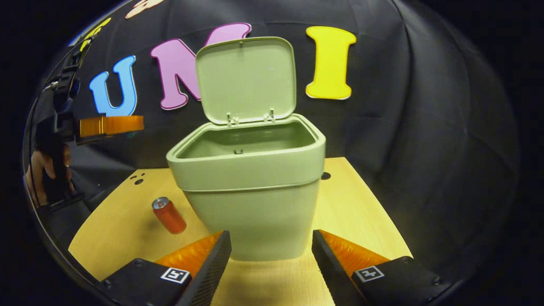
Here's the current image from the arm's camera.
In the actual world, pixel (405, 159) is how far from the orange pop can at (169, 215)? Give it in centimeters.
84.8 centimeters
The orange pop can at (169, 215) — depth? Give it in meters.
0.339 meters
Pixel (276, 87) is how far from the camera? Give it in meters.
0.313 meters
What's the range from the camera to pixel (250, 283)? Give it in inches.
9.2 inches
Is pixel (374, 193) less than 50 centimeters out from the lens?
no
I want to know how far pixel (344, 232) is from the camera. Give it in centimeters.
34.3 centimeters
